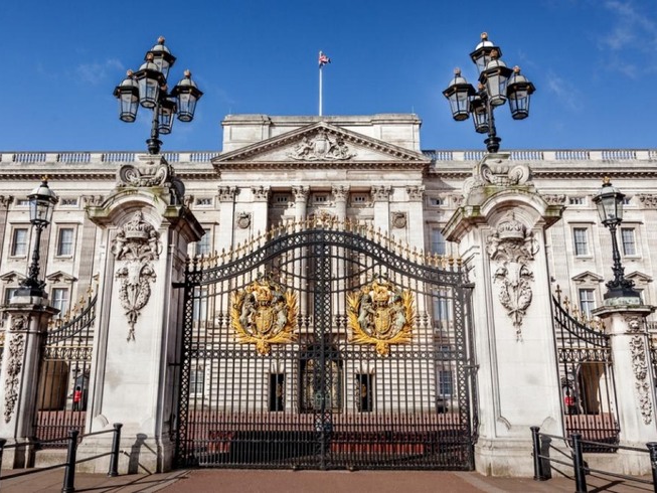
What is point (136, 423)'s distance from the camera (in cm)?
1011

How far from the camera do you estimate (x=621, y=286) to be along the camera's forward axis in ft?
36.8

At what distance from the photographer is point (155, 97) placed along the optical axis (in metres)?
11.7

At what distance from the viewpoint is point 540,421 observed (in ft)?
33.7

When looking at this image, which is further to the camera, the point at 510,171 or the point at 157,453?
the point at 510,171

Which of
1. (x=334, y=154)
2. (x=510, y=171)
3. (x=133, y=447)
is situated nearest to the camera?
(x=133, y=447)

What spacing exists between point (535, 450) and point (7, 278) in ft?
131

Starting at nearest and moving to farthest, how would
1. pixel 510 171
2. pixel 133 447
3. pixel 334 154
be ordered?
pixel 133 447
pixel 510 171
pixel 334 154

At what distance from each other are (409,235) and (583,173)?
14347 millimetres

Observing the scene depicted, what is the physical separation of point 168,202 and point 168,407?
4.09 metres

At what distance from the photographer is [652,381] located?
10.6 meters

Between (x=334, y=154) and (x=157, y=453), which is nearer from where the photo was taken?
(x=157, y=453)

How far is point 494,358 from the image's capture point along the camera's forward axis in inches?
416

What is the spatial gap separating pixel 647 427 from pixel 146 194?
1063 centimetres

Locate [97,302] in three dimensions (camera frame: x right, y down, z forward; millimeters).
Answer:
(-4762, 1147, 10917)

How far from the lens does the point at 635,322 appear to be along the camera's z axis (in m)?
10.9

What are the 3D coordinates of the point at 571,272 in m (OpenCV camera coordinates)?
(17.40, 1.83, 39.50)

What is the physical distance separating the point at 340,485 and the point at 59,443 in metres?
5.85

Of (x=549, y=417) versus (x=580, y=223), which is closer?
(x=549, y=417)

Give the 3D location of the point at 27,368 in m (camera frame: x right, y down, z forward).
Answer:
(-6.04, 2.45, 10.60)

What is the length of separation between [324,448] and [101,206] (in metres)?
6.58

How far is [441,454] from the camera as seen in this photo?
1099cm

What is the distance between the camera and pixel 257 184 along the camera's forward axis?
128ft
